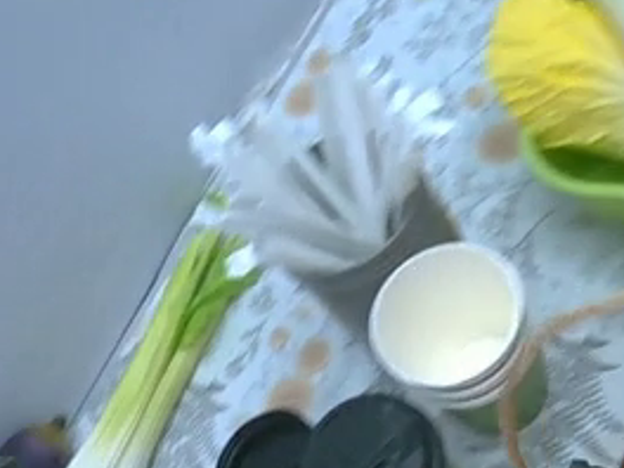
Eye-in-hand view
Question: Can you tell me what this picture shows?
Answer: A slightly blurry view of a table with a patterned cloth, holding a container of white wrapped sticks, a stack of paper cups, a long green and white vegetable, a yellow leafy item in a green container, and black round objects at the bottom edge.

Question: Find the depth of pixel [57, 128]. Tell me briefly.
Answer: Around 74.2 cm.

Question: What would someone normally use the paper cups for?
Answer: Drinking beverages.

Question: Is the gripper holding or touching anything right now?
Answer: Not clear; no grasp is plainly visible.

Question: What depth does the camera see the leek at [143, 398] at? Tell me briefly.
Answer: Looks like 74.1 cm.

